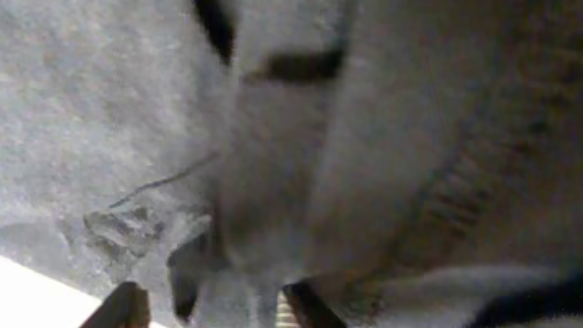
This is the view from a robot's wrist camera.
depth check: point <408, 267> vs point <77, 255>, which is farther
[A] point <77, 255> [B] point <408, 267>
A
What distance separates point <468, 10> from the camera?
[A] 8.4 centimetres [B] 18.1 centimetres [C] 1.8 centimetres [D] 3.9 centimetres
A
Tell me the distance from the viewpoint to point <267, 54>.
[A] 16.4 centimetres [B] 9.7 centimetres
B
